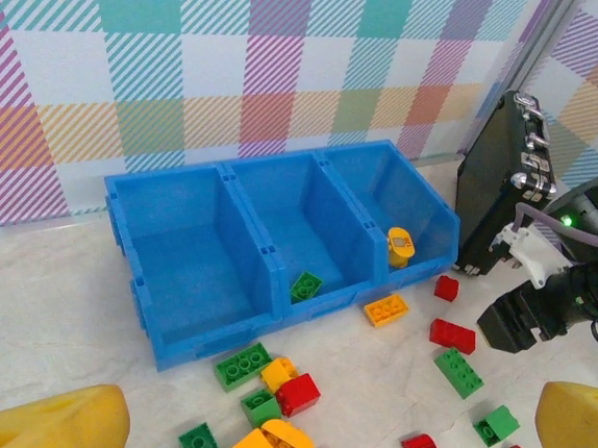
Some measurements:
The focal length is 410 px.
- Can you tell whether the blue tray is broader than 20 inches? Return JSON.
- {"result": false}
- What's the length of the vector from the blue tray located at <216, 239> to the black case located at <505, 171>? (Unit: inches) Return JSON.
- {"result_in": 17.4}
